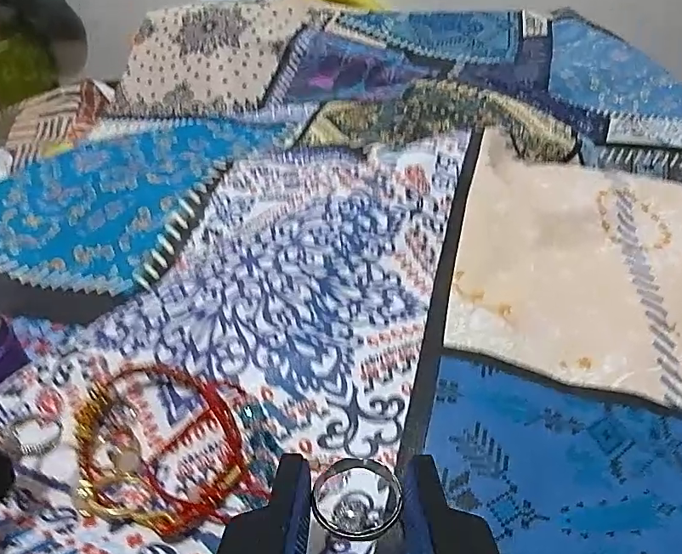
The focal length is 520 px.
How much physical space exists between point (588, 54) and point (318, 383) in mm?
656

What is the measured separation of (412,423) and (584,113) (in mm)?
506

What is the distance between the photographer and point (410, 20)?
2.393 ft

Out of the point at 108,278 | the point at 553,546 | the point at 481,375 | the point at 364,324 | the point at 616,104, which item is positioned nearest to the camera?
the point at 553,546

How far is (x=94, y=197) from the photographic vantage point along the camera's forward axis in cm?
34.6

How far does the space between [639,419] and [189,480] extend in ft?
0.515

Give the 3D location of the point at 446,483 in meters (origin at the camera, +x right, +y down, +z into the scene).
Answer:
(0.030, 0.058, 0.139)

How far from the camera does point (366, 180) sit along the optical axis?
0.834 feet

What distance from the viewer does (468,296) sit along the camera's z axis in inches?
8.46

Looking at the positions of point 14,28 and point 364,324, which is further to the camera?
point 14,28

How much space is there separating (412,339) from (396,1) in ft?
4.582

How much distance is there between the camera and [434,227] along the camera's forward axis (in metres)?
0.242

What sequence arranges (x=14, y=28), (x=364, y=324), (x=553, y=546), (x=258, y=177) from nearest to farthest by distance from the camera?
(x=553, y=546), (x=364, y=324), (x=258, y=177), (x=14, y=28)

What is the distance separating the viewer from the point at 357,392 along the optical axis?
6.53 inches

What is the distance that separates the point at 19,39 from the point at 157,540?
1810 millimetres

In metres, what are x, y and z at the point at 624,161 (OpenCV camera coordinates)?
(0.285, -0.125, 0.471)

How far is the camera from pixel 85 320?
0.852 feet

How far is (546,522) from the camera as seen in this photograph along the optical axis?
0.426ft

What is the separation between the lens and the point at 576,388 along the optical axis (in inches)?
6.88

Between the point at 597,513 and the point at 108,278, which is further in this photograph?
the point at 108,278

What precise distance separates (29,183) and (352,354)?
322 millimetres

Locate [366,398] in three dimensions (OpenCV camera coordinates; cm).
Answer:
(0.8, 3.8, 16.4)

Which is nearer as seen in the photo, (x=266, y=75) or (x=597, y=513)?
(x=597, y=513)
